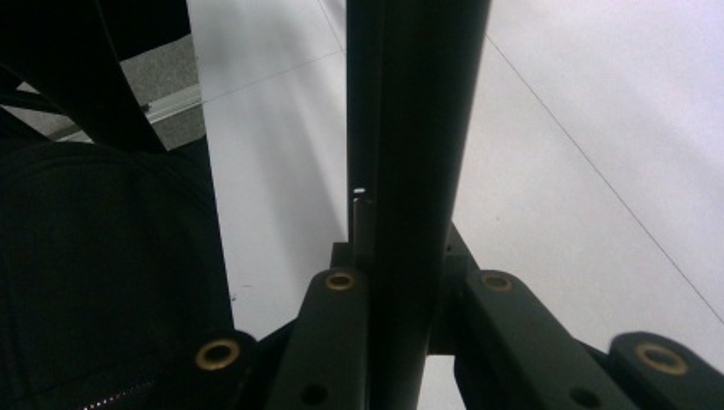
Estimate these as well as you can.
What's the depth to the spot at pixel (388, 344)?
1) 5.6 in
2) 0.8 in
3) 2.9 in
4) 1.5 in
3

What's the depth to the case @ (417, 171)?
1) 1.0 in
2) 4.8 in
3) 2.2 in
3

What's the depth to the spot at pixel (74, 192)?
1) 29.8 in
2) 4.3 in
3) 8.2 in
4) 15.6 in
3

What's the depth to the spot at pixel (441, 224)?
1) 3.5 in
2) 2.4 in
2

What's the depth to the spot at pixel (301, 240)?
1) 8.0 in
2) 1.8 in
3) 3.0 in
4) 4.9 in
1

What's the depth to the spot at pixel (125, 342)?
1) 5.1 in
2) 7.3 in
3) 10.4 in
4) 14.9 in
2

